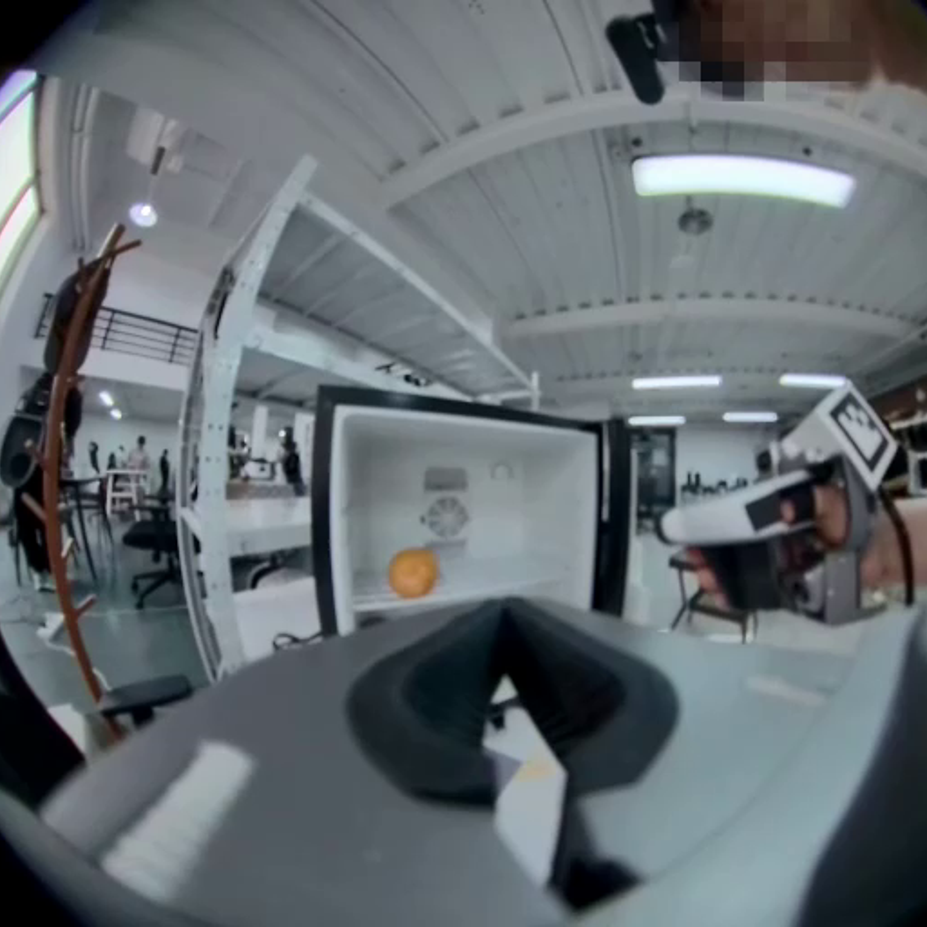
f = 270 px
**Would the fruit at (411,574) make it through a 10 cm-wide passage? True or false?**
True.

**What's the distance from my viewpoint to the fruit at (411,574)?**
32.2 cm.

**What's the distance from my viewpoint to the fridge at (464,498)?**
54.2 cm.

